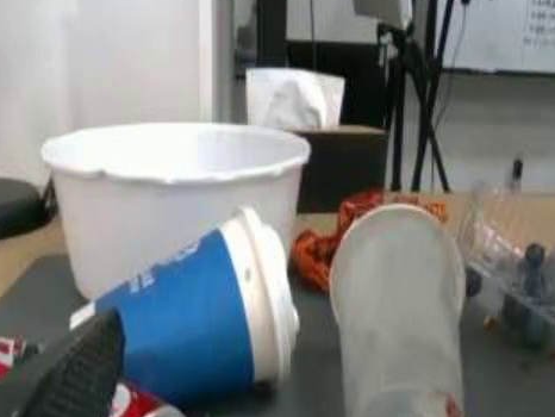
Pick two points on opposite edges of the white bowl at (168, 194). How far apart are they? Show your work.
Actual size ≈ 19.4 cm
Edge pixels: (63, 221), (307, 159)
Size in the image = √((307 − 63)² + (221 − 159)²) = 252 px
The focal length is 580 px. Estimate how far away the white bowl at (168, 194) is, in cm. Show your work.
Distance from the camera = focal length × actual size / size in the image = 580 × 19.4 / 252 = 44.7 cm
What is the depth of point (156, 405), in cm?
24.9
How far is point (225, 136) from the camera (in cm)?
60.5
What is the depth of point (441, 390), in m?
0.27
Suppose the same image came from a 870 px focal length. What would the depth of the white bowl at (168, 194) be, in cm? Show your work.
Distance from the camera = focal length × actual size / size in the image = 870 × 19.4 / 252 = 67.0 cm
